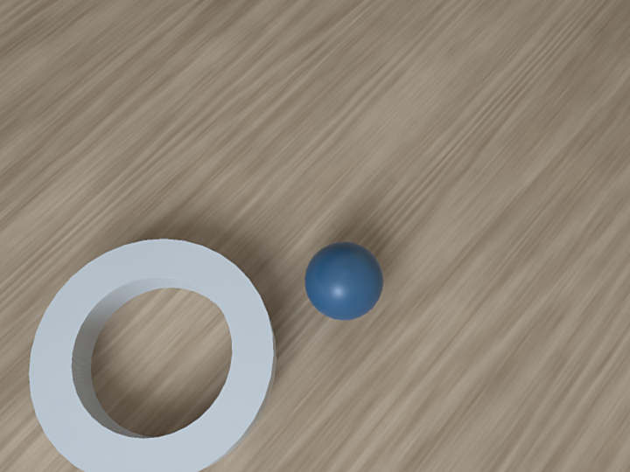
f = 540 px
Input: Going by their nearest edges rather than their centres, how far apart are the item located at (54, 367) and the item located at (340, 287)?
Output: 2.2 centimetres
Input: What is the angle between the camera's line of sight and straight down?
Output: 19°
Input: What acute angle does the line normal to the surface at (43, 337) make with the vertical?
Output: 0°
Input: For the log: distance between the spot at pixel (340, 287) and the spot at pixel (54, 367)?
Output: 14.0 centimetres
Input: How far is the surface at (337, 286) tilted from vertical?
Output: 65°
